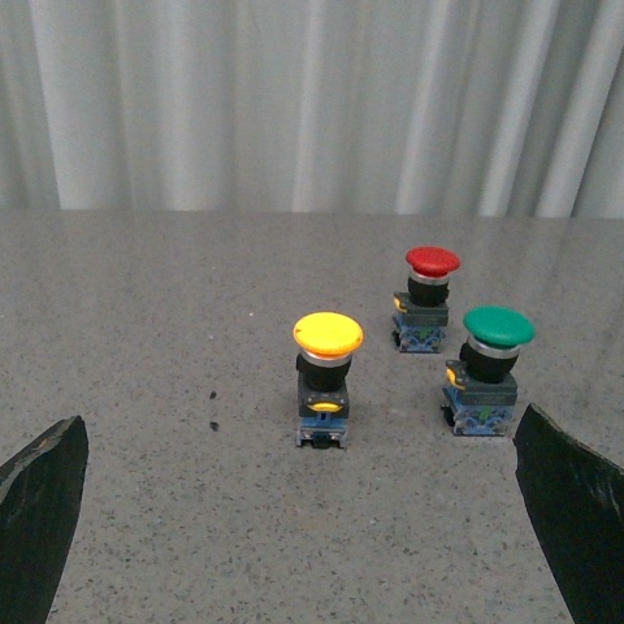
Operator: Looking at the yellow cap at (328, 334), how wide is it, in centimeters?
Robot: Around 3.8 centimeters
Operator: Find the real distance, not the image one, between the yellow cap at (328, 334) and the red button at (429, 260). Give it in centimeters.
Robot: Around 12.9 centimeters
